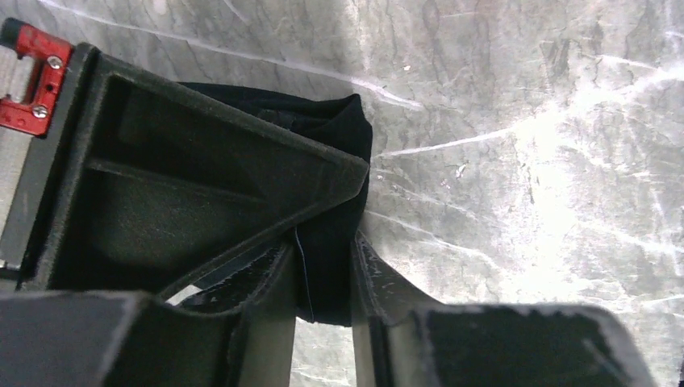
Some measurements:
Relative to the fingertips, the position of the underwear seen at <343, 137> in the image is higher.
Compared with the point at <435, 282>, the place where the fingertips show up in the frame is higher.
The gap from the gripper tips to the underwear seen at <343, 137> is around 4.3 centimetres.
